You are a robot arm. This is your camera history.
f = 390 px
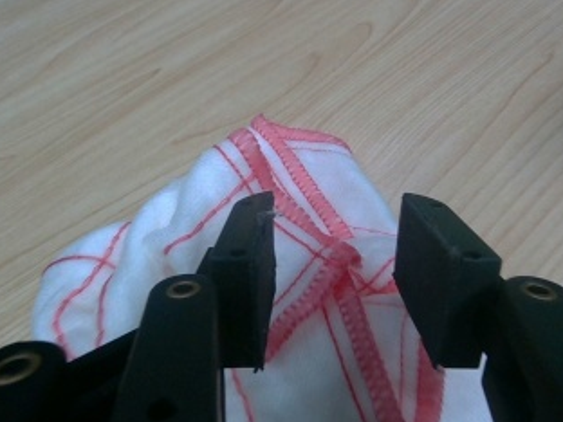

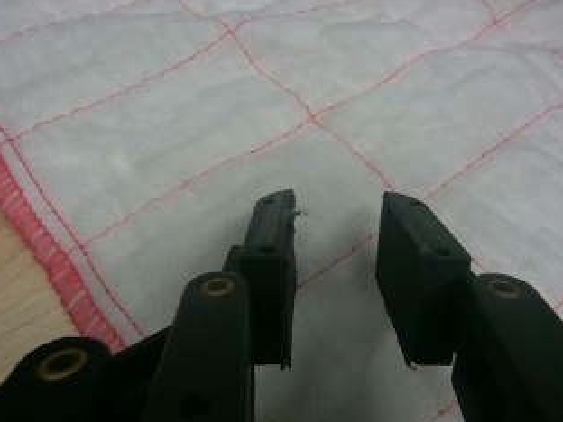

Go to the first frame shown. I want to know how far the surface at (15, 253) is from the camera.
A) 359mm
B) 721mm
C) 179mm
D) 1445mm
C) 179mm
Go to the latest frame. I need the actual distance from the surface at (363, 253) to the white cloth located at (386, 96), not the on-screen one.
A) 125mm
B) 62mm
B) 62mm
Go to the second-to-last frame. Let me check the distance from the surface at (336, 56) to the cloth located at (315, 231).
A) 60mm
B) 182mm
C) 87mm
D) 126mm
D) 126mm
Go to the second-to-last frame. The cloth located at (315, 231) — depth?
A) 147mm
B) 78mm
A) 147mm
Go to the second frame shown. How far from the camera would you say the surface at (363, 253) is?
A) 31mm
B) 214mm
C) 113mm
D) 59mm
C) 113mm
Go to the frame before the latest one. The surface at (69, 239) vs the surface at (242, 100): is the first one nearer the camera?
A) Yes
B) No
A) Yes
